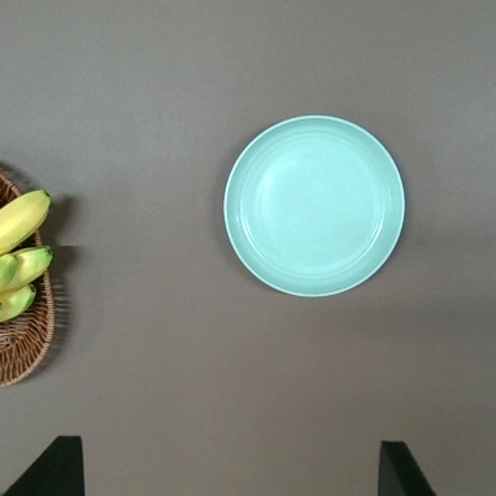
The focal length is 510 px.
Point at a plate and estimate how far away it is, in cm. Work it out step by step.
Pixel: (313, 190)
Opposite edges: (223, 206), (404, 206)
Size in pixels = 404 − 223 = 181 px
Physical size ≈ 20.0 cm
Distance from the camera = focal length × physical size / size in pixels = 510 × 20.0 / 181 = 56.4 cm
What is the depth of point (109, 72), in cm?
55.4
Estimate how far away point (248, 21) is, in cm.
54.0
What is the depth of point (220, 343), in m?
0.615
